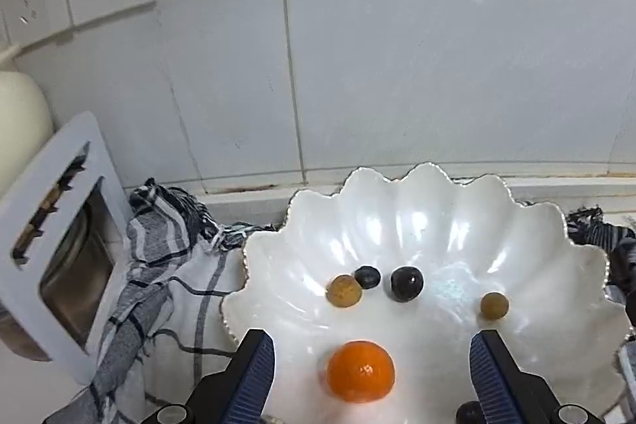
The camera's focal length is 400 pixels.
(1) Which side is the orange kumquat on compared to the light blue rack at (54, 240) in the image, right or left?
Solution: right
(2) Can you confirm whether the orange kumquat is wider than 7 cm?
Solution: no
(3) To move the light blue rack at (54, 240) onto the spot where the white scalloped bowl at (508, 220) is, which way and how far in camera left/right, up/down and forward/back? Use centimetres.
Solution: 35.9 to the right; 1.7 up; 12.2 forward
